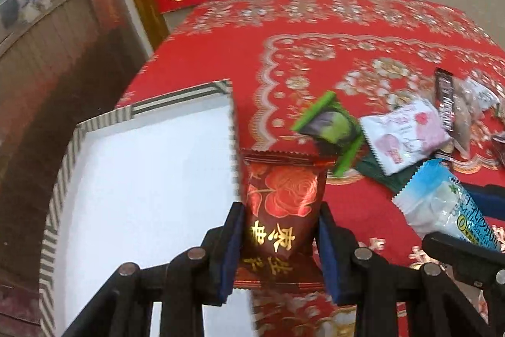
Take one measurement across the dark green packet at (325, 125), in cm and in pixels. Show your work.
Physical span ~ 6.1 cm
Endpoints: (309, 107), (354, 157)
Apparent span = sqrt((354 - 309)**2 + (157 - 107)**2) = 67 px
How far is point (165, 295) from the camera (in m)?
0.06
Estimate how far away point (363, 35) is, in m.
0.36
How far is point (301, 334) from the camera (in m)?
0.13
